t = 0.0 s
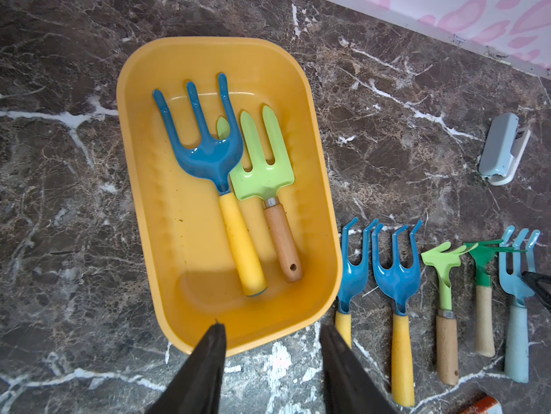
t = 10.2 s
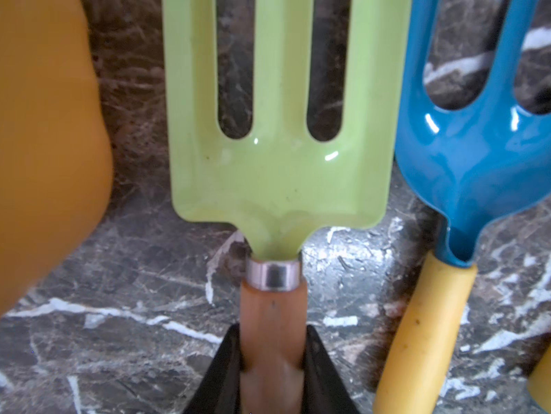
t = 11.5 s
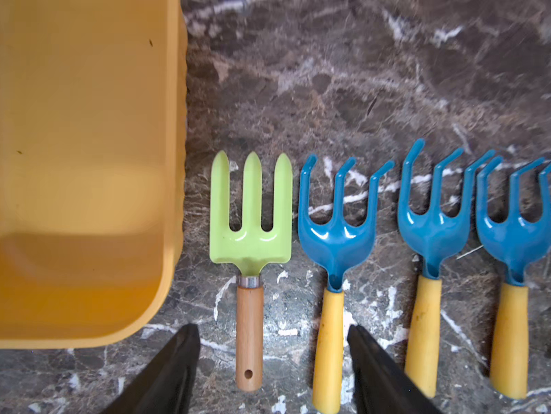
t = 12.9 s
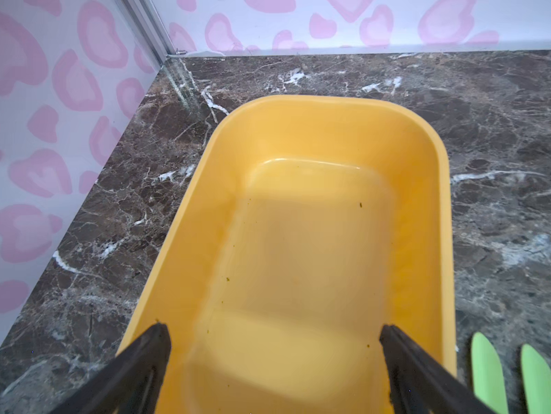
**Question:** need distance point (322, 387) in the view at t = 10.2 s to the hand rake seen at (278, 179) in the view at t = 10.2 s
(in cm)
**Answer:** 5.7

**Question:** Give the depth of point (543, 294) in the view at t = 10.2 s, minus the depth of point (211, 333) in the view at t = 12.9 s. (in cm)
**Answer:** -6.3

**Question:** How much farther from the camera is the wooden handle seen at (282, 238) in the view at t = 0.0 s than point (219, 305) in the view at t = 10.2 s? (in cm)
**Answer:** 13.2

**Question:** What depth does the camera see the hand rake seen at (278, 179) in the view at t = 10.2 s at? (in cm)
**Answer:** 7.5

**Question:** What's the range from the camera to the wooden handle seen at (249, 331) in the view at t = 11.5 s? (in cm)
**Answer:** 18.4

